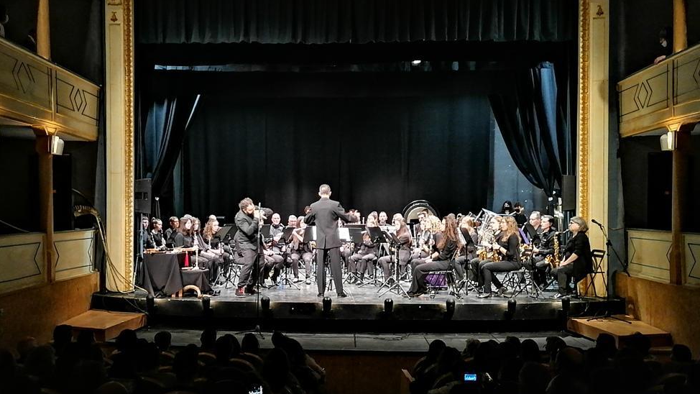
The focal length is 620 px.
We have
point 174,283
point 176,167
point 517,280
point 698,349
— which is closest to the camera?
point 698,349

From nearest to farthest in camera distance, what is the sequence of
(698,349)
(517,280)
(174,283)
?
(698,349), (174,283), (517,280)

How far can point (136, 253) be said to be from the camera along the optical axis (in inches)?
393

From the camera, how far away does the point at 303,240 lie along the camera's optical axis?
404 inches

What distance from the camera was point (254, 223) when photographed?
9.33 m

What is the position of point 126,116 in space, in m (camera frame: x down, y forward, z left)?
(-1.29, 9.84, 3.58)

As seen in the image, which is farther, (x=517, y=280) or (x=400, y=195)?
(x=400, y=195)

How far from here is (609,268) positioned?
9.55 m

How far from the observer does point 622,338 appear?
7612 millimetres

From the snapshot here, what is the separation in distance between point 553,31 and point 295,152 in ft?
23.9

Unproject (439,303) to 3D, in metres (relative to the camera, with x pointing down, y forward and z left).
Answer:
(1.46, 8.61, -1.22)

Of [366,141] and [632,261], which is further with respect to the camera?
[366,141]

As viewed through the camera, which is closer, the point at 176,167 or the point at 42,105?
the point at 42,105

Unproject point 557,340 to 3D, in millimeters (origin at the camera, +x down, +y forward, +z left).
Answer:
(1227, 5433, -1774)

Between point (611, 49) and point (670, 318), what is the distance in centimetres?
412

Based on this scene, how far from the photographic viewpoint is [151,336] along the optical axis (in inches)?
330

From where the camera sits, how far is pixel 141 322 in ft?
28.7

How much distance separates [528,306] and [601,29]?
175 inches

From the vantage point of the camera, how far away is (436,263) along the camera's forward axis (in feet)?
30.6

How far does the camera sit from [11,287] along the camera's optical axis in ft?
24.5

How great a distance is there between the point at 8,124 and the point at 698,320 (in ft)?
30.1

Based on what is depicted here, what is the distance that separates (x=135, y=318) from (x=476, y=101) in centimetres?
985

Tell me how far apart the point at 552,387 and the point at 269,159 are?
12470 millimetres
